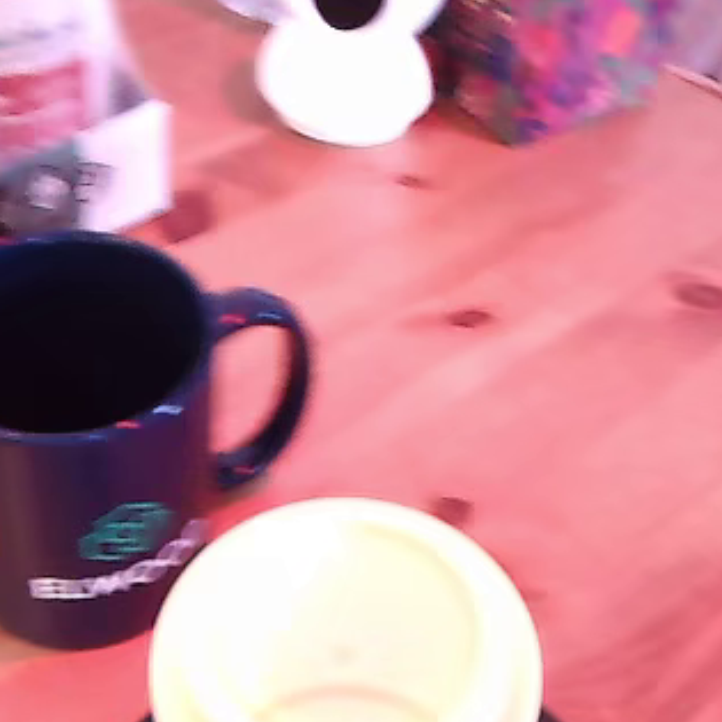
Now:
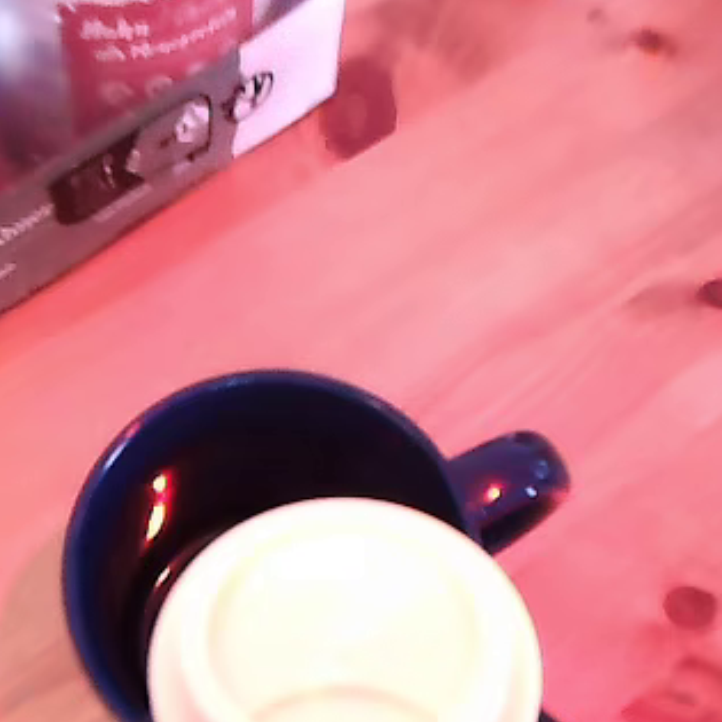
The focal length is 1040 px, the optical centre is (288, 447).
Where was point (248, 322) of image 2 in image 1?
hidden
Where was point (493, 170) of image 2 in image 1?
[288, 250]
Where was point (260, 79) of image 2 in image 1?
[99, 167]
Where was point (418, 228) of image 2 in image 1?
[230, 283]
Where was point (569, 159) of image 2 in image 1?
[346, 243]
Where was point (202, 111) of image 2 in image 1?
[53, 181]
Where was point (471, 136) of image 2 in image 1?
[271, 231]
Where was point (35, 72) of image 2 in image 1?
out of view
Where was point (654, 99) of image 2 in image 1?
[410, 210]
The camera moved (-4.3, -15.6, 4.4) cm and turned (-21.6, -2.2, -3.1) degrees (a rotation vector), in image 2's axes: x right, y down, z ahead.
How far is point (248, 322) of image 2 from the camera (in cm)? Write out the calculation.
Match in image 1: hidden, so can't triangulate
Estimated depth: about 32.4 cm
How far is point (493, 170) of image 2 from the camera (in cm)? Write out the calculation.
Match in image 1: (288, 250)
Lens distortion: small
With the camera's turn undone = (288, 250) rotated by (21.6, 2.2, 3.1) degrees = (356, -210)
Parallax in y = -210 - 170 = -380 px
Pixels from centre = -210 - 447 = -657 px
Depth = (focal length * move down - pixels from centre * move ahead) / parallax = (1040 * (-15.6) - (-657) * 4.4) / (-380) = (-16224 - (-2890.8)) / (-380) = -13333.2 / (-380) = 35.1 cm
